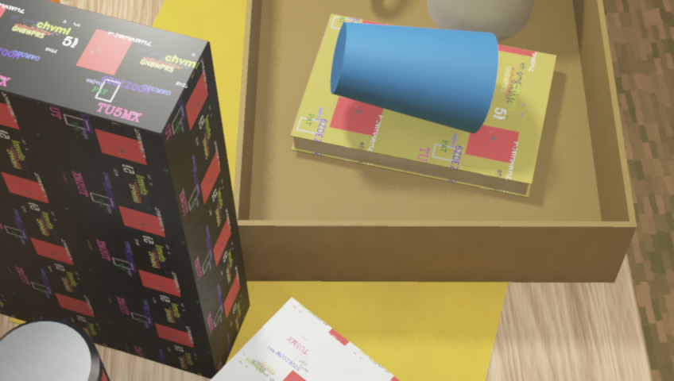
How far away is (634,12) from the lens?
5.883ft

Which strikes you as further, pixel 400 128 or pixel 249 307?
pixel 400 128

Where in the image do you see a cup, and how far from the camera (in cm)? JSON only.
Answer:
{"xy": [418, 71], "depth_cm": 80.2}

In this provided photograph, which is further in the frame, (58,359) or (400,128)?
(400,128)

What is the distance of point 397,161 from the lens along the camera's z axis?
858 mm

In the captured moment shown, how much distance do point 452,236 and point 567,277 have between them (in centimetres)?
9.9

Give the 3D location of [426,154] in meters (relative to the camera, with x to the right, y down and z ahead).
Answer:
(0.065, -0.026, 0.851)

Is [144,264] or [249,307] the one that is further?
[249,307]

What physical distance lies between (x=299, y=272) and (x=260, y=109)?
15.1cm

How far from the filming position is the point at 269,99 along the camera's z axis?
0.903 meters

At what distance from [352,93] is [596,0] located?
19.9cm

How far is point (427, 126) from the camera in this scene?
86.4 cm

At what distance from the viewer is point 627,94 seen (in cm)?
170.7

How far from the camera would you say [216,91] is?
0.607 m

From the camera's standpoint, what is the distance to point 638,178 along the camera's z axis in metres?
1.629

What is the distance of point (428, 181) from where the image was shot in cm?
86.1

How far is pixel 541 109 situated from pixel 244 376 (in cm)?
30.4

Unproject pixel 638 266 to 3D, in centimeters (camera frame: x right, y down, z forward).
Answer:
(39.8, 10.0, 155.3)
